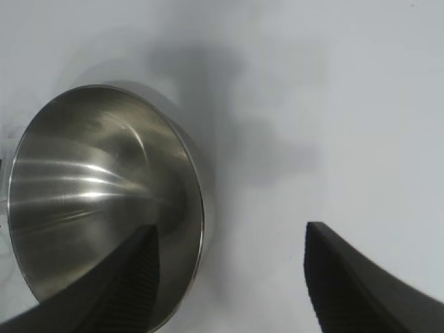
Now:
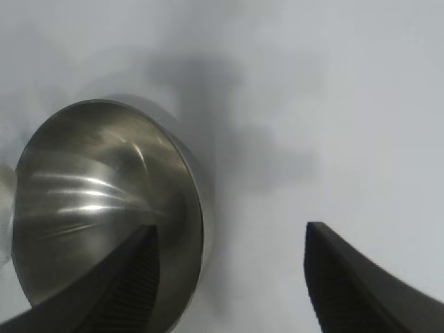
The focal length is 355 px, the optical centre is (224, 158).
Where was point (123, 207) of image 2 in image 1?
[123, 194]
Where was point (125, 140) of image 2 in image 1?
[125, 127]
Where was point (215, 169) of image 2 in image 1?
[216, 157]
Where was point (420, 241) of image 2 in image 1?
[420, 231]
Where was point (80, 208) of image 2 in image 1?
[79, 195]
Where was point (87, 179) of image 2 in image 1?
[86, 166]
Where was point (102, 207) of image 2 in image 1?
[102, 194]
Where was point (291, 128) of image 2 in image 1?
[293, 116]
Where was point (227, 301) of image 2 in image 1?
[226, 288]
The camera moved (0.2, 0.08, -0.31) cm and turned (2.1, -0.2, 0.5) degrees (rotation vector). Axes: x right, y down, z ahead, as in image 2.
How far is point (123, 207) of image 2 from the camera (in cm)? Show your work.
Match in image 1: (123, 194)
Lens distortion: small
Without the rotation = (123, 194) rotated by (-2.1, 0.2, -0.5) degrees = (124, 208)
Parallax in x = 124 - 123 = 1 px, too small to triangulate
Depth by eye ~ 35.0 cm
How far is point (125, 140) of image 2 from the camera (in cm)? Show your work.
Match in image 1: (125, 127)
Lens distortion: small
Without the rotation = (125, 127) rotated by (-2.1, 0.2, -0.5) degrees = (126, 141)
Parallax in x = 126 - 125 = 1 px, too small to triangulate
Depth by eye ~ 33.7 cm
